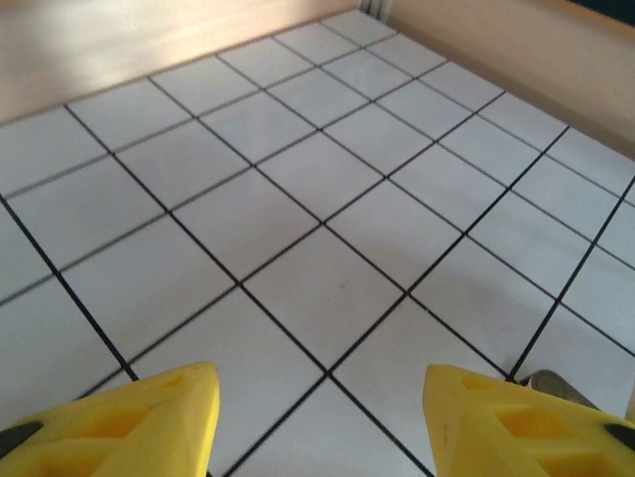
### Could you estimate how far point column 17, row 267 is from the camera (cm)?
Its depth is about 30.2cm.

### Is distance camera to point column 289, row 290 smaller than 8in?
Nope.

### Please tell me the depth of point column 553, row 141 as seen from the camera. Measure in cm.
I'd say 50.6cm.

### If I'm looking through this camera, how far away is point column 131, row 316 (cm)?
The depth is 29.1cm.

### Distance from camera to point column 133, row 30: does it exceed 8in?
Yep.

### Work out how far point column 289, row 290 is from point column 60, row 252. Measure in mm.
Approximately 188mm.

